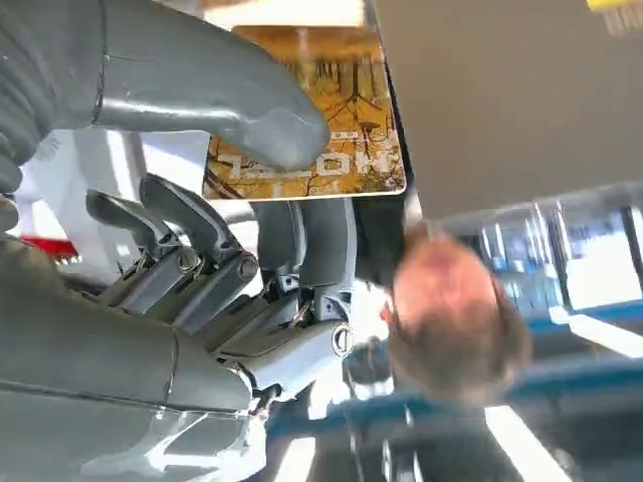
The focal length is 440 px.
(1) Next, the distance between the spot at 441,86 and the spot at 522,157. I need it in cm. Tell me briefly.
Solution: Straight-line distance, the spot at 441,86 to the spot at 522,157: 7.6cm.
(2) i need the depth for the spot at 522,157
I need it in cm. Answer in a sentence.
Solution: The estimated depth of the spot at 522,157 from the camera is 29.5cm.
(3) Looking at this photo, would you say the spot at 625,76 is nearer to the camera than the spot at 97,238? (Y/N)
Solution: Y
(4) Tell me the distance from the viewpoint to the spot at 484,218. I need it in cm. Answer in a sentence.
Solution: Relative to the camera, the spot at 484,218 sits at a depth of 29.1cm.
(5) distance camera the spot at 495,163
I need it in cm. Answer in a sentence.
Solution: Seen from the camera, the spot at 495,163 lies at a depth of 29.6cm.
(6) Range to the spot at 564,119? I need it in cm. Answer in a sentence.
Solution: Relative to the camera, the spot at 564,119 sits at a depth of 29.7cm.
